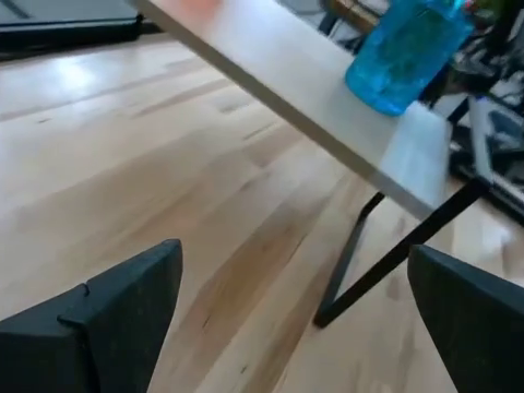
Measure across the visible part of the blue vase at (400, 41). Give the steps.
Actual size ≈ 6.0 cm
Endpoints: (379, 24), (438, 71)
Apparent size = √((438 − 379)² + (71 − 24)²) = 75 px
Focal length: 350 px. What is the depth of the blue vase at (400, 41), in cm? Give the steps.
Distance = focal length × actual size / apparent size = 350 × 6.0 / 75 = 28.0 cm
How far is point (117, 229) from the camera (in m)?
0.272
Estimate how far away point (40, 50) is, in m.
0.373
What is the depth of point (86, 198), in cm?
27.9
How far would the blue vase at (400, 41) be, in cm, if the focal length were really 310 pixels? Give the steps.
Distance = focal length × actual size / apparent size = 310 × 6.0 / 75 = 24.8 cm
